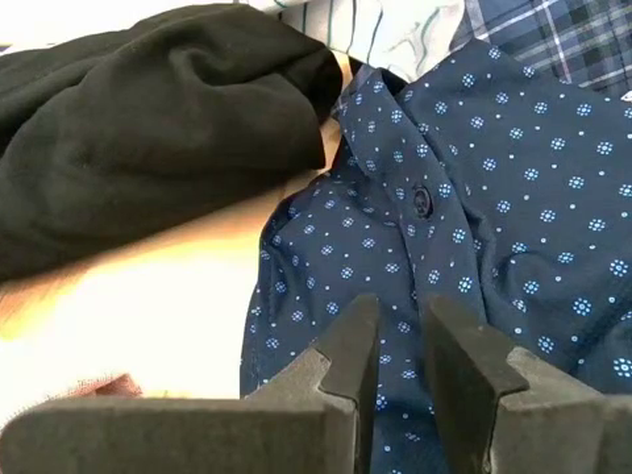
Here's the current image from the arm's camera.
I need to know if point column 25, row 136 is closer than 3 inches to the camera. no
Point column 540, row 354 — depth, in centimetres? The camera is 11.9 centimetres from point column 540, row 354.
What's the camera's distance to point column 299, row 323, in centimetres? 16.6 centimetres.
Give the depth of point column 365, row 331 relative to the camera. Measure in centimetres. The camera is 7.9 centimetres from point column 365, row 331.
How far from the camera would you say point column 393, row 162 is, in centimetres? That's 17.8 centimetres.
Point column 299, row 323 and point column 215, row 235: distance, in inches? They're about 3.2 inches apart.
